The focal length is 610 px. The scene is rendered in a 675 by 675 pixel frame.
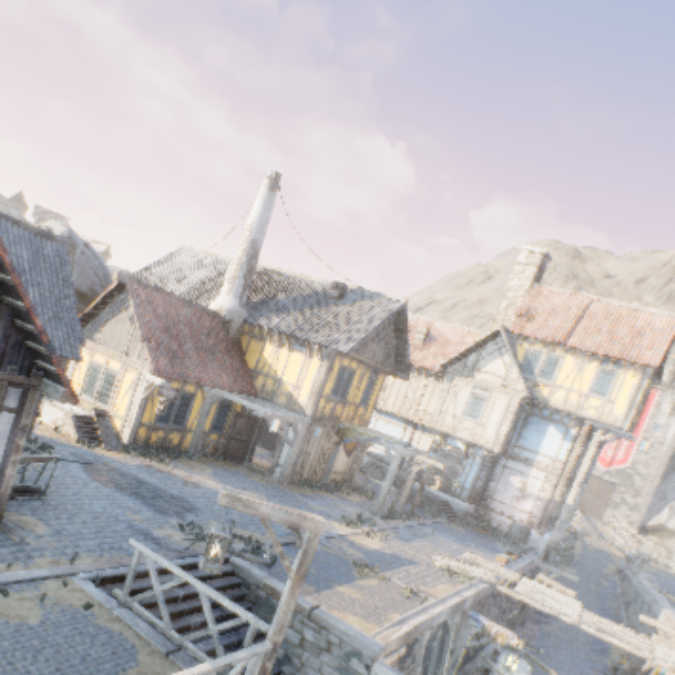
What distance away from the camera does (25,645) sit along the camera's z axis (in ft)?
24.0

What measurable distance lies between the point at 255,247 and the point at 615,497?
49.8 meters

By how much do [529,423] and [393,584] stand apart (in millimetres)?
17771

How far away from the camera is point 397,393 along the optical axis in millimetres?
36132

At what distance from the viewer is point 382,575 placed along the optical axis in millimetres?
16693

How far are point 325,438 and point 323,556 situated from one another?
986 cm

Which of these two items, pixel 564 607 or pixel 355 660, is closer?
pixel 355 660

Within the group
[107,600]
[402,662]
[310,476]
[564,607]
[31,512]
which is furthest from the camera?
[310,476]

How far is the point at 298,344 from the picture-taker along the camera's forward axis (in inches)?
1007

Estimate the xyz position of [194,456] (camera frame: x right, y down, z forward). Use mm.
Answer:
(-5735, 4756, 23236)

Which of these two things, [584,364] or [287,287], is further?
[584,364]

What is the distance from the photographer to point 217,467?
75.6 ft

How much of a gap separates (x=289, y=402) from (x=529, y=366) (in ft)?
44.5

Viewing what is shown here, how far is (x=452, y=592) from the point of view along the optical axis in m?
17.4

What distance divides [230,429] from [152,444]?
4139mm

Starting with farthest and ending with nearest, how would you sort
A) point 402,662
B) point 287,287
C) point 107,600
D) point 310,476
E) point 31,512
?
point 287,287, point 310,476, point 402,662, point 31,512, point 107,600

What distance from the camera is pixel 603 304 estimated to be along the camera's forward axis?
33.3 metres

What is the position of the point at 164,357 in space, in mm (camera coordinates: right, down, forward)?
(-6234, 759, 21160)

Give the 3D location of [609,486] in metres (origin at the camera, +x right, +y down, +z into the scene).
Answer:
(26.07, 14.93, 61.65)

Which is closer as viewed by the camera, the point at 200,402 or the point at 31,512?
the point at 31,512

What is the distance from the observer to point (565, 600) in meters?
20.9

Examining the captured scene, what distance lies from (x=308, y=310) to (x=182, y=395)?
7.13m

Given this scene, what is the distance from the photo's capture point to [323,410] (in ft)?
83.5
